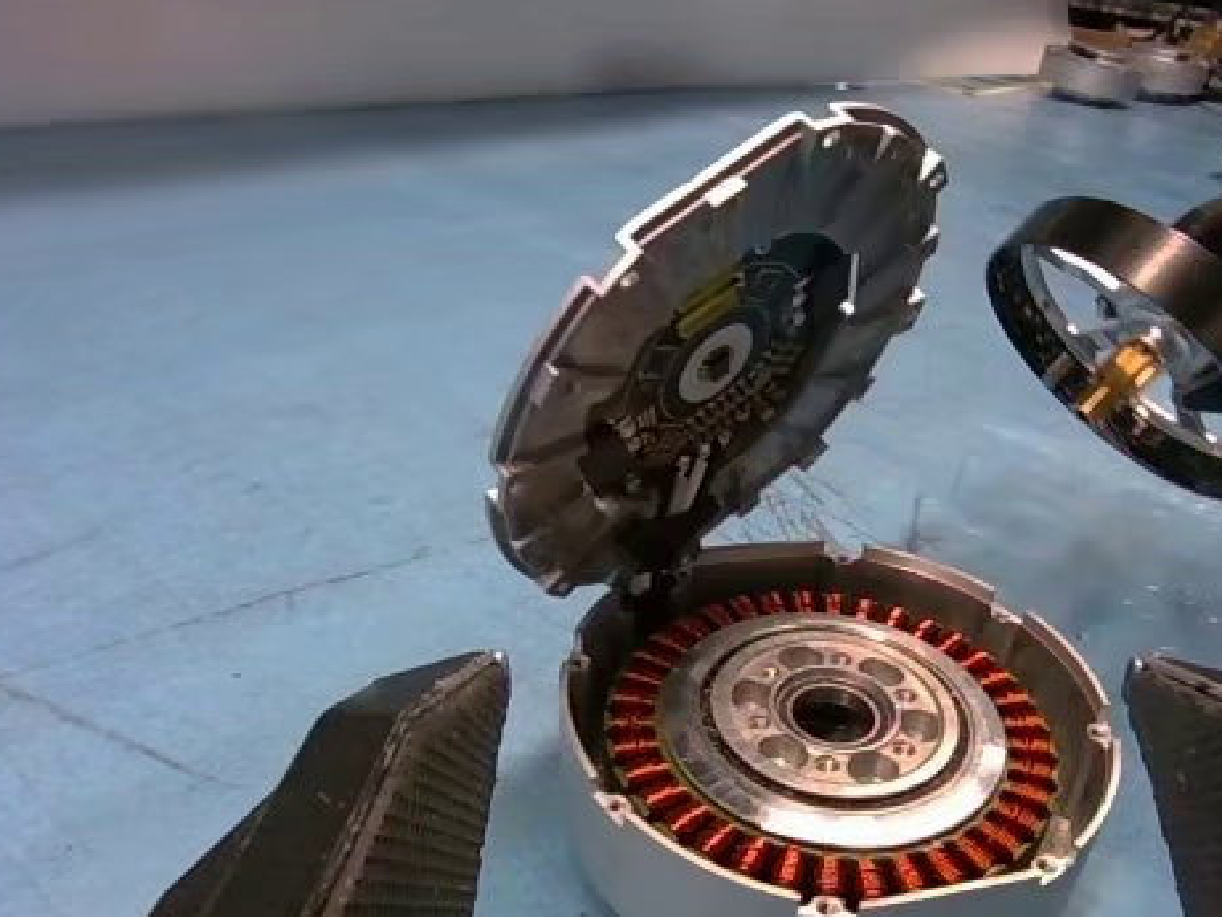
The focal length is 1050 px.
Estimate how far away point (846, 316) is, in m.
0.19
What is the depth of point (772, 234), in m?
0.15
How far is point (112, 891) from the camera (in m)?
0.18
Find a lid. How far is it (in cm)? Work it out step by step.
Location: (690, 372)
Endpoints: (526, 571), (906, 121)
Size in pixels = √((906 − 526)² + (571 − 121)²) = 589 px
Real size ≈ 8.9 cm
Distance = focal length × real size ÷ size in pixels = 1050 × 8.9 ÷ 589 = 15.9 cm
